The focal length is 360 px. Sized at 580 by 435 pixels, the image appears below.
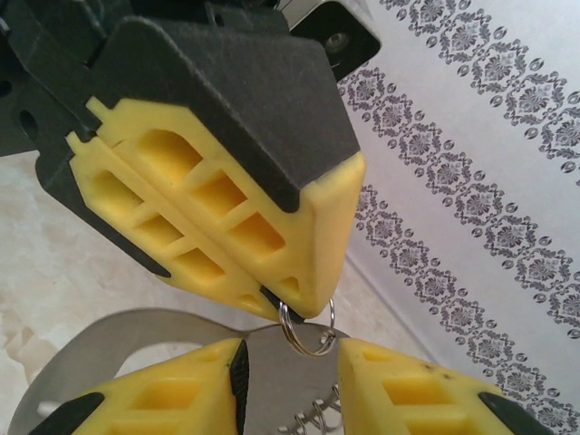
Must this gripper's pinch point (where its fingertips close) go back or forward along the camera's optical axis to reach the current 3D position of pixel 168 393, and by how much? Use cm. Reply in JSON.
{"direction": "back", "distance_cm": 2.1}

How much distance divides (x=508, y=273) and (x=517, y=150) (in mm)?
170

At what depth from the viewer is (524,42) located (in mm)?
434

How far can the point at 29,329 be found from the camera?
0.901ft

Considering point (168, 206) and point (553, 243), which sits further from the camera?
point (553, 243)

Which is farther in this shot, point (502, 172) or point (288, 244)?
point (502, 172)

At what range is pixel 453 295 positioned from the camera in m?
0.547

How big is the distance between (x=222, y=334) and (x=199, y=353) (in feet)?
1.006

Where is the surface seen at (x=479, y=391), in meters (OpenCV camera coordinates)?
(0.034, 0.031, 0.064)

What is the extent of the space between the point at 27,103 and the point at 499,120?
527 millimetres

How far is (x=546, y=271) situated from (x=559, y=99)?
22.1 centimetres

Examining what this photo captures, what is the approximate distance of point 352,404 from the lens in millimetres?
73

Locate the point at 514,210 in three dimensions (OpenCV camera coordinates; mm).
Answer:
(304, -14, 479)

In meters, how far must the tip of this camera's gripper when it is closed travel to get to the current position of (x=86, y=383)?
0.249

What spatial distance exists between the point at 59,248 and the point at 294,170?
1.134 feet

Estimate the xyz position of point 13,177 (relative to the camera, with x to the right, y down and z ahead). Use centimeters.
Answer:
(-27.3, -4.4, 34.8)

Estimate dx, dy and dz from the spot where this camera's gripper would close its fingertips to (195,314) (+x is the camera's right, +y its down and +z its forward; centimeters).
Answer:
(-9.9, 6.1, 27.5)

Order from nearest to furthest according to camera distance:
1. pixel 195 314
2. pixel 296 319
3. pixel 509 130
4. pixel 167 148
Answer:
pixel 167 148, pixel 296 319, pixel 195 314, pixel 509 130

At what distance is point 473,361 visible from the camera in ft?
1.808

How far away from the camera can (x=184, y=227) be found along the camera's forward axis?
0.244ft

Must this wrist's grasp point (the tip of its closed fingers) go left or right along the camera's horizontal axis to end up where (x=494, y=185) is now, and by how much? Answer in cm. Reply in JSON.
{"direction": "right", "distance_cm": 28.0}

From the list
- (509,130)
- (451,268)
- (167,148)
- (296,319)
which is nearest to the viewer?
(167,148)

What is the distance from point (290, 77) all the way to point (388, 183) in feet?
1.702

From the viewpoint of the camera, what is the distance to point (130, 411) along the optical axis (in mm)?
59

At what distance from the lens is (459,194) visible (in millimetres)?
512

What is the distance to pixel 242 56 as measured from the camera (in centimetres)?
6.1
